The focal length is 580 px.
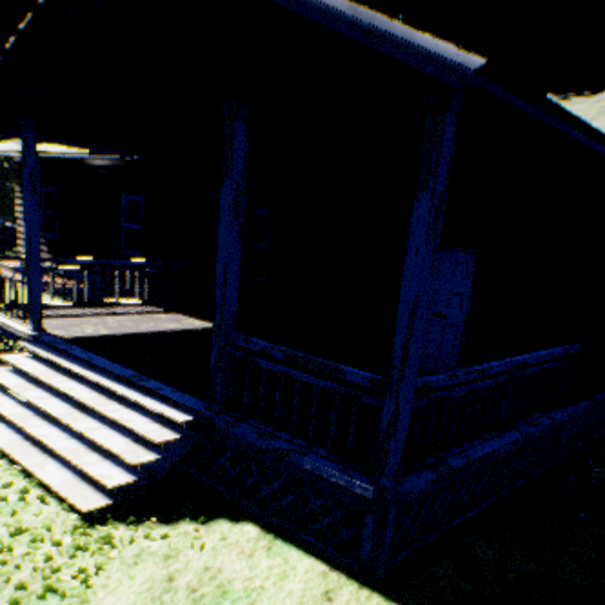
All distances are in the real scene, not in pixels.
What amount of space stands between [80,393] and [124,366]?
3.20 ft

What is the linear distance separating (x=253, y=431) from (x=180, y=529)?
134 cm

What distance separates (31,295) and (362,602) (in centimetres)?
779

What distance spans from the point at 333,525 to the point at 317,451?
1.26 meters

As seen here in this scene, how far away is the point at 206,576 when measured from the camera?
5287 mm

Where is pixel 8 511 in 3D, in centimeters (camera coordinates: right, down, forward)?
(-324, 233, 619)

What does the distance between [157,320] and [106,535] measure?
7.50m

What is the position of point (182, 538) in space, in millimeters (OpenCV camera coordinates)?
(-1291, 2564, 5939)

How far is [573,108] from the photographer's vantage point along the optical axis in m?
12.1

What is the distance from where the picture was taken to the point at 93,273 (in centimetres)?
1876

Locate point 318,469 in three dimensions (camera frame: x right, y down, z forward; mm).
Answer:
(168, 1714, 5651)

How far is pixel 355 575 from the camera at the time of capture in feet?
18.1

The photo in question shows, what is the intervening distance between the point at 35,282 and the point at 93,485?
4787 millimetres

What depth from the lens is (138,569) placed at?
17.4ft

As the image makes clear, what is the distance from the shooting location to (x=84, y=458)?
687 centimetres

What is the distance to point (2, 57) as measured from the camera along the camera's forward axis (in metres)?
10.2

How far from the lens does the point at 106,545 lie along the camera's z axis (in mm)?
5671

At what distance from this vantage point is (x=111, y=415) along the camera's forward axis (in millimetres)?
7343
